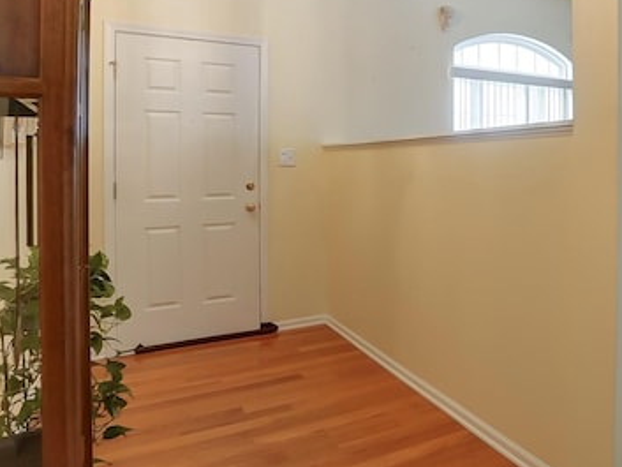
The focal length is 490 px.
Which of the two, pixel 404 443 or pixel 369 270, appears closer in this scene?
pixel 404 443

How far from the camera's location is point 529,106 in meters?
4.57

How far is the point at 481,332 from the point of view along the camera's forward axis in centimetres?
208

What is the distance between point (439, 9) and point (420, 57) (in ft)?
1.58

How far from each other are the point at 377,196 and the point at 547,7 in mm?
3203

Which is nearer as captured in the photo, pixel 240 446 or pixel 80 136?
pixel 80 136

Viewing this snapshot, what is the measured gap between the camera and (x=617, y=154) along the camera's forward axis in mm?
1296

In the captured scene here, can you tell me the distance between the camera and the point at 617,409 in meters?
1.41

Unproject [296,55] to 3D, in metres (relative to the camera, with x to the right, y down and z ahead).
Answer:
(-0.09, -1.30, 3.51)

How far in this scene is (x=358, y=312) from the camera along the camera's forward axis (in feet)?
10.7

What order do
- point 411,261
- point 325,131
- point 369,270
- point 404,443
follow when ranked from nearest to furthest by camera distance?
point 404,443 < point 411,261 < point 369,270 < point 325,131

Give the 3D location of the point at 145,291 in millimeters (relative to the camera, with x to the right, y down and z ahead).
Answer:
(-993, 343, 3405)

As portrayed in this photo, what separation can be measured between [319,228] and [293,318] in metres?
0.67

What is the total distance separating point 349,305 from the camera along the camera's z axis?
339cm

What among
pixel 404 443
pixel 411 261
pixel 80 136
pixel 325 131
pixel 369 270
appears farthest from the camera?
pixel 325 131

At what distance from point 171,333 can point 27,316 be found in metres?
2.40

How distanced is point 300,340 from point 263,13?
2266 mm

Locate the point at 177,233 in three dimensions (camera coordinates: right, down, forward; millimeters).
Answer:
(-828, -20, 3433)

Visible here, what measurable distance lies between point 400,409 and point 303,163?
1903mm

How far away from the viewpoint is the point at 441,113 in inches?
160

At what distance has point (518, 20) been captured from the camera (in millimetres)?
4261

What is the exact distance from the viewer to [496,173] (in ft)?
6.17
